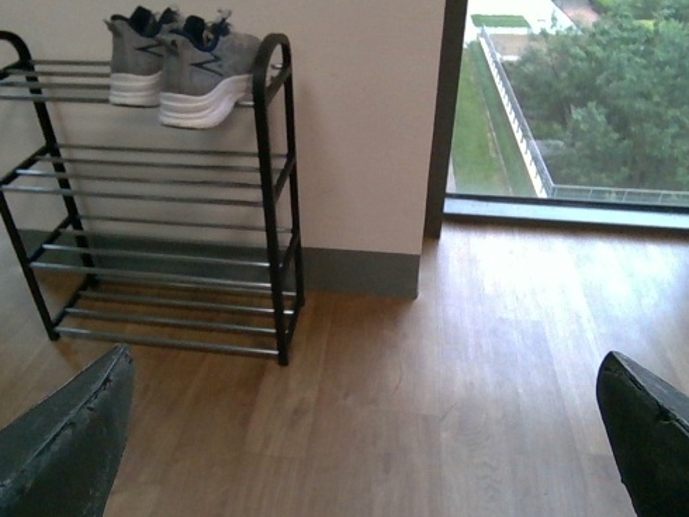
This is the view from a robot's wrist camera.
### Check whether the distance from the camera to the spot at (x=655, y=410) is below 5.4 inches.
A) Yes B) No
A) Yes

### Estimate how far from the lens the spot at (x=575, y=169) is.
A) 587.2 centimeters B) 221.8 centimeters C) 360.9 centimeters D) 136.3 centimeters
D) 136.3 centimeters

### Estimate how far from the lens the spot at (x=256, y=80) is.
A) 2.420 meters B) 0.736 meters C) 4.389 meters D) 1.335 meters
B) 0.736 meters

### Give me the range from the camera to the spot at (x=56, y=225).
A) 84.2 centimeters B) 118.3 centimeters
B) 118.3 centimeters

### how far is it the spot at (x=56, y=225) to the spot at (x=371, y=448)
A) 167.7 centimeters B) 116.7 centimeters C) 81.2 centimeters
C) 81.2 centimeters

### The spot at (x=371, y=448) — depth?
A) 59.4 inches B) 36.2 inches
B) 36.2 inches

